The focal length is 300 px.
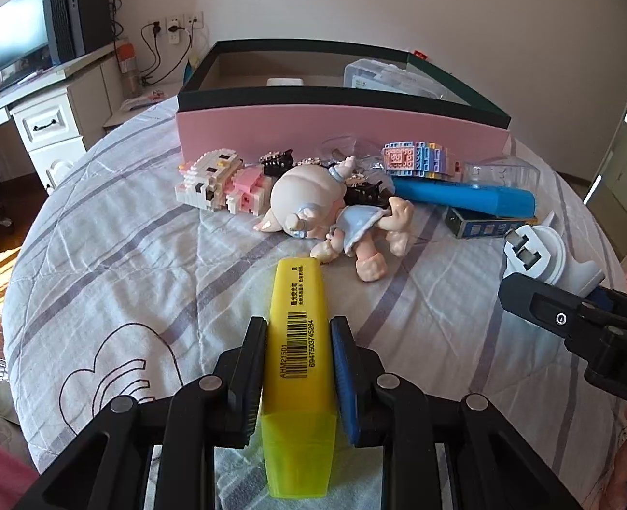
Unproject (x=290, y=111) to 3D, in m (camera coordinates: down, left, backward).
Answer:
(-0.096, 0.014, -0.183)

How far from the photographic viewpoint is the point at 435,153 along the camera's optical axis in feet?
0.572

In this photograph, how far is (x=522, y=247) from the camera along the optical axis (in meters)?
0.120

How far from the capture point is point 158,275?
133mm

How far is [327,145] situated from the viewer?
0.658 feet

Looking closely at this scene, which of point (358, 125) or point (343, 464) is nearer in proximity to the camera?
point (343, 464)

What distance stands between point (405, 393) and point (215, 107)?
0.626ft

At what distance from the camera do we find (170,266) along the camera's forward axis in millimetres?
138

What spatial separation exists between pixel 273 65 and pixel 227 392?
0.401 m

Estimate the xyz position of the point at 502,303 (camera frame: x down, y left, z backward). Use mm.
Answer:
(24, -92, -122)

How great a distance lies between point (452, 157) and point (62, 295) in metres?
0.255

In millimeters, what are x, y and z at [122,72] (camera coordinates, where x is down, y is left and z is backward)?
(-777, 797, -891)

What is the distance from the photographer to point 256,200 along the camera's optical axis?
16.3 centimetres

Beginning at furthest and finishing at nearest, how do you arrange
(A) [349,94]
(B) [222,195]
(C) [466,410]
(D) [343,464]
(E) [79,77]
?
(E) [79,77] → (A) [349,94] → (B) [222,195] → (D) [343,464] → (C) [466,410]

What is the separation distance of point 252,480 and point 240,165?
0.540 feet

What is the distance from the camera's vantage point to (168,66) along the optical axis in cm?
102.3

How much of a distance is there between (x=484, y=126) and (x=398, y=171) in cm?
10.8

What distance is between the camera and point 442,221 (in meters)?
0.186

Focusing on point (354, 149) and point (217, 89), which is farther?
point (354, 149)

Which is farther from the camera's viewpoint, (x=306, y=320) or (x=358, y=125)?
(x=358, y=125)

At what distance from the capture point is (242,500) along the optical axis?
2.93 inches

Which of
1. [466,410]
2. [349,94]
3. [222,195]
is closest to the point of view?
[466,410]

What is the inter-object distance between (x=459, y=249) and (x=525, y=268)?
0.184 feet
